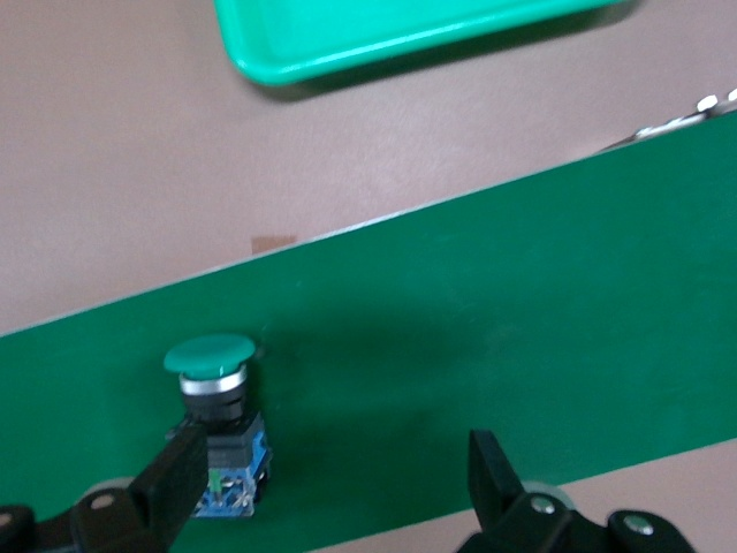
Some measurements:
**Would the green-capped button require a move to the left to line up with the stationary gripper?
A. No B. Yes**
A

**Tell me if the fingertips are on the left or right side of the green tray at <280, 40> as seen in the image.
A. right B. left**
A

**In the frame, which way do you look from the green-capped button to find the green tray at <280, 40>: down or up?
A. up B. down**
A

